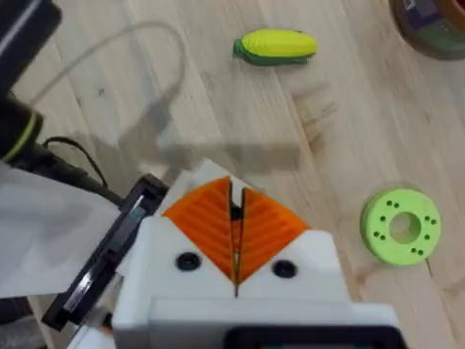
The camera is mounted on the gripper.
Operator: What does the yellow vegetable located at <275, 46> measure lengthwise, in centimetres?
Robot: 9.0 centimetres.
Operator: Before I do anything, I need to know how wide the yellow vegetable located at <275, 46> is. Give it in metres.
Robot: 0.036 metres.
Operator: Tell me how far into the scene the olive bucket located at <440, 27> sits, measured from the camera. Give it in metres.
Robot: 0.352 metres.
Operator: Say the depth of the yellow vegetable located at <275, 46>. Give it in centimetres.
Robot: 37.1 centimetres.
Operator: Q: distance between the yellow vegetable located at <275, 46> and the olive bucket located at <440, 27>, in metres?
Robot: 0.163 metres.
